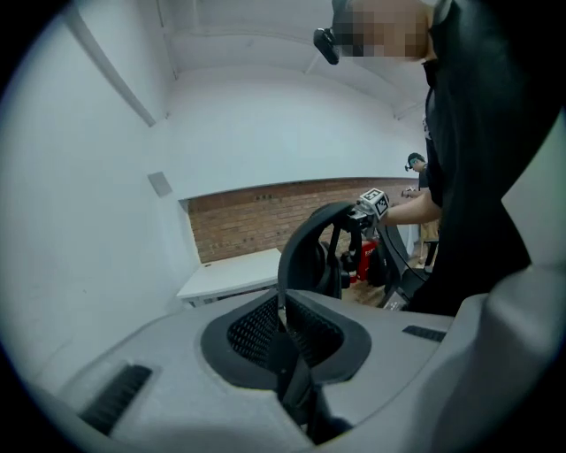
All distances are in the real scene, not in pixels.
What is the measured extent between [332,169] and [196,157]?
147.5 cm

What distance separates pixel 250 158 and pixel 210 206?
620 mm

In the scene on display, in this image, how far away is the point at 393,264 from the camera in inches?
29.69

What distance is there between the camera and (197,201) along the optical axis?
1194 millimetres

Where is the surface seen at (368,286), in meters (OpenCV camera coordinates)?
(1.121, 0.815, 1.507)

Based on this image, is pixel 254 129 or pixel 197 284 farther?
pixel 254 129

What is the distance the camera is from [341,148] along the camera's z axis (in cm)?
152.6

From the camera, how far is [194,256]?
1.158 meters

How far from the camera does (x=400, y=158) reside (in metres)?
1.943

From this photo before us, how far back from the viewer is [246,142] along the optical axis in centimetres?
118.8

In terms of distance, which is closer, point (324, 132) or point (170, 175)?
point (170, 175)

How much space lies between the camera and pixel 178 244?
100.1cm

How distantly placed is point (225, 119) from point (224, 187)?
28.59 inches

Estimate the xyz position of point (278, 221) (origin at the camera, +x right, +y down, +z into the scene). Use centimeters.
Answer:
(-6.0, -3.5, 144.1)

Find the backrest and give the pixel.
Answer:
(309, 257)

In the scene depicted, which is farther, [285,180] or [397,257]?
[285,180]

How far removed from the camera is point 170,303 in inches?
30.74

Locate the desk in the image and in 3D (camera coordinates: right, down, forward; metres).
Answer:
(234, 274), at (-0.360, 0.368, 0.919)

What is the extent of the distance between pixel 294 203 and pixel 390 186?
1.893m
